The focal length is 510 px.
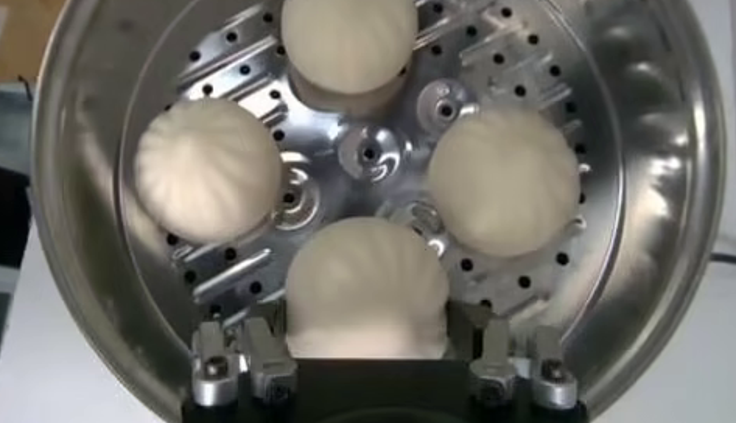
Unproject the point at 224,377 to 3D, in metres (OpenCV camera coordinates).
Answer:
(-0.041, 0.047, 0.145)

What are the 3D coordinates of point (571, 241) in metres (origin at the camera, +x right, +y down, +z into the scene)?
(0.109, 0.016, 0.280)

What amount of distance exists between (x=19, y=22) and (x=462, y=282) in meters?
1.49

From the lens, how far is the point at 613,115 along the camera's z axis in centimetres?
27.9

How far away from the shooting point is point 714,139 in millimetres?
217

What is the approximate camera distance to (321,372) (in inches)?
6.32

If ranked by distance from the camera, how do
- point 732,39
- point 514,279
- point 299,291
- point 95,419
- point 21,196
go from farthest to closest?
point 21,196, point 732,39, point 95,419, point 514,279, point 299,291

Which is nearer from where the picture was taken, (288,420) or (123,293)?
(288,420)

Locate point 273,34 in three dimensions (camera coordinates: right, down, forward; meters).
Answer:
(-0.058, -0.107, 0.301)

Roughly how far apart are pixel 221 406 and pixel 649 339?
16.1 cm

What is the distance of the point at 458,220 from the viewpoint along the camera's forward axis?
25.9cm

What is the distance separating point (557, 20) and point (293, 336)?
0.23 metres

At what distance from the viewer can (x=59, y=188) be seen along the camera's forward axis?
0.22m

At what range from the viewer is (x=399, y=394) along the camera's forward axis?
0.499ft

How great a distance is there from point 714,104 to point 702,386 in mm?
285

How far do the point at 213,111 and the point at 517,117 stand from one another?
0.15m

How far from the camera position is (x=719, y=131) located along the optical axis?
0.712ft

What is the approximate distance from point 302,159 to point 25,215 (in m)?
0.81

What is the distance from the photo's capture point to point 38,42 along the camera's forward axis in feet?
4.14

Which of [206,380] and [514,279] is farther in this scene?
[514,279]

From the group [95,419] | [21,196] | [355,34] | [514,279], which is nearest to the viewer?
[355,34]

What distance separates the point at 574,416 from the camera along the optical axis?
0.15 m

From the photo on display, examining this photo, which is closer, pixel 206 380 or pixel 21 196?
pixel 206 380
